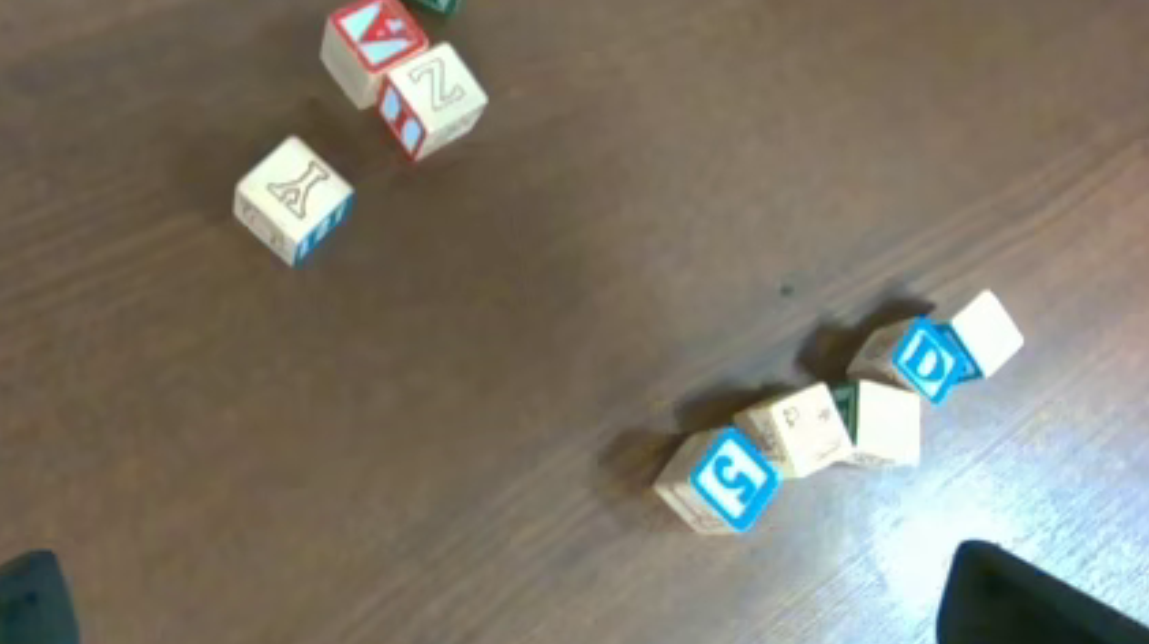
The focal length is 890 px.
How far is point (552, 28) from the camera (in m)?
0.409
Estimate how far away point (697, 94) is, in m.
0.423
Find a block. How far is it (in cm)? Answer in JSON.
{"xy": [296, 195], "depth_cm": 31.8}
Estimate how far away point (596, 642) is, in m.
0.336
